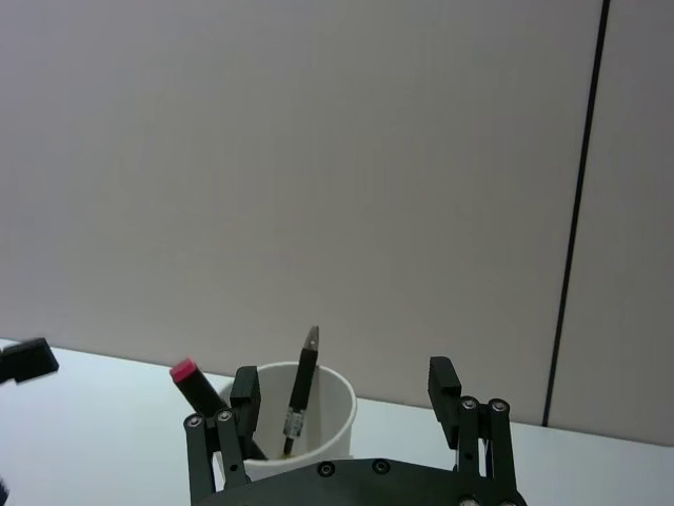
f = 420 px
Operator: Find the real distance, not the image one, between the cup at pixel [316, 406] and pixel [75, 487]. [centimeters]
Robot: 23.0
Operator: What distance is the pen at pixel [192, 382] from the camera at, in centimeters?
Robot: 22.7
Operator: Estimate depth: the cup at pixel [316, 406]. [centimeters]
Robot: 27.7
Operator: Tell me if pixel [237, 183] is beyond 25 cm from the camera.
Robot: Yes.
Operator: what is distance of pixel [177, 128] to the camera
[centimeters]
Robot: 37.3
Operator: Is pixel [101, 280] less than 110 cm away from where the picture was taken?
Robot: Yes.
